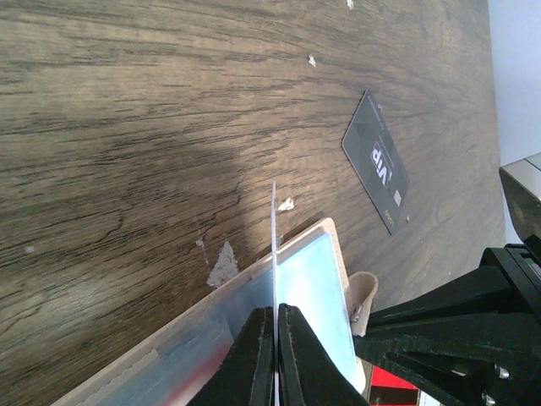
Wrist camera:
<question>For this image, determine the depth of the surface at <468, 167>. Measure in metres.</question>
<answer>0.399 m</answer>
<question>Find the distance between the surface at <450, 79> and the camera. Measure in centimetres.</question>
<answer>35.1 cm</answer>
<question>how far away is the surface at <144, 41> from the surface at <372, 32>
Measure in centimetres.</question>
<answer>16.9 cm</answer>
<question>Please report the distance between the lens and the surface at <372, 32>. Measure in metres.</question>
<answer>0.217 m</answer>
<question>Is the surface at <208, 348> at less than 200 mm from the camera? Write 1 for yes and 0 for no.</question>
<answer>1</answer>
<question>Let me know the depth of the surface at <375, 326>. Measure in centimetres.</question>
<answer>17.3 cm</answer>
